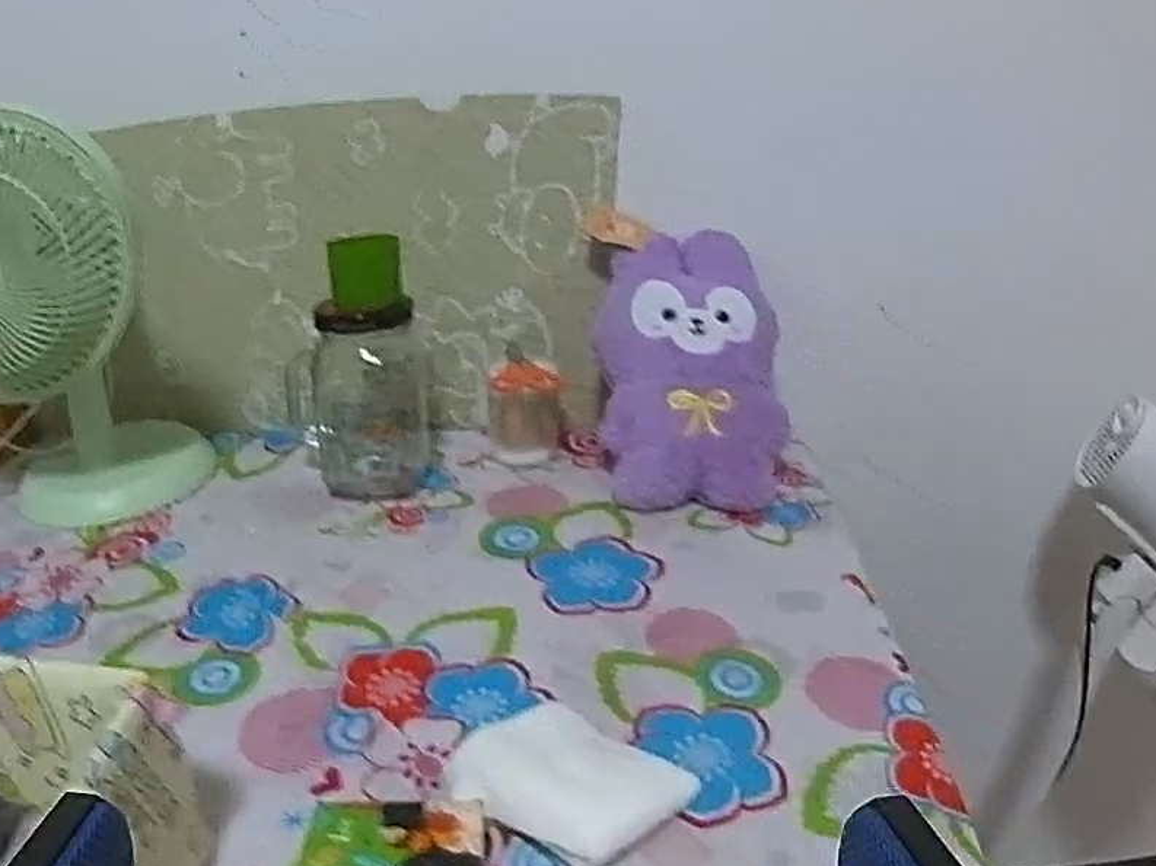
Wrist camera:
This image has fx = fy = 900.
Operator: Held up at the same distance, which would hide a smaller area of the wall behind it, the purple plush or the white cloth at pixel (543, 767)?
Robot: the white cloth
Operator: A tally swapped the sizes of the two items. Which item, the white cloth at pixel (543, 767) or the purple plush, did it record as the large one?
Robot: the white cloth
